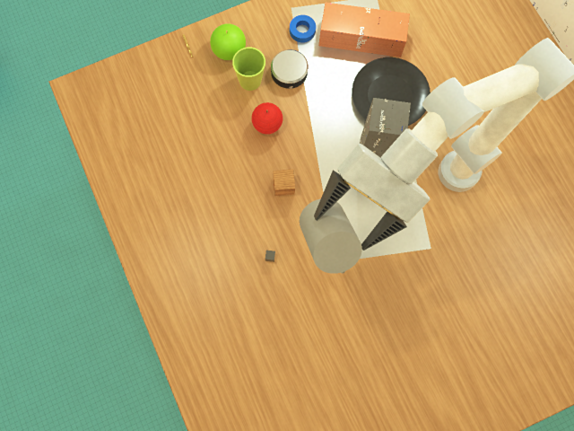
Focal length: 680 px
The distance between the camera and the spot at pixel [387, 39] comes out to 153 cm.
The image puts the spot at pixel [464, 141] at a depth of 136 cm.
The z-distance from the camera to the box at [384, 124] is 132 cm.
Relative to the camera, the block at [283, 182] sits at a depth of 146 cm.
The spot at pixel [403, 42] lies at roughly 153 cm from the camera.
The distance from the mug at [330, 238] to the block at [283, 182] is 35 cm.
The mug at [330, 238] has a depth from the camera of 113 cm.
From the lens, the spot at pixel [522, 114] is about 119 cm away.
